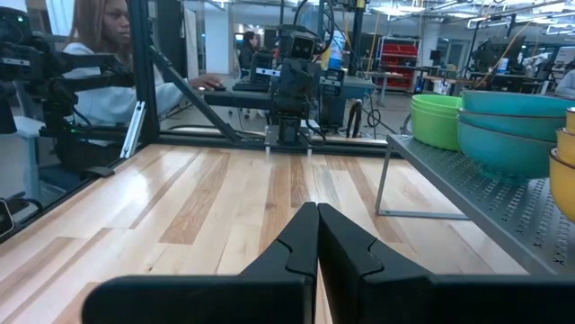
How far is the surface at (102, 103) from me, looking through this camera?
Close to 78cm.
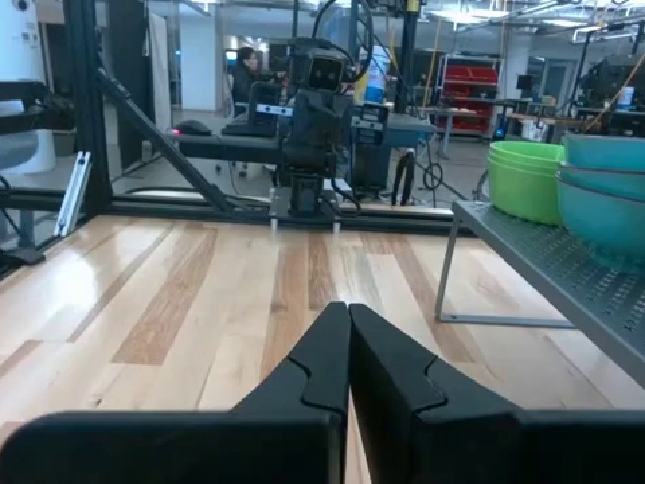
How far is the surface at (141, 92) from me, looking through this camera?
Close to 335cm.
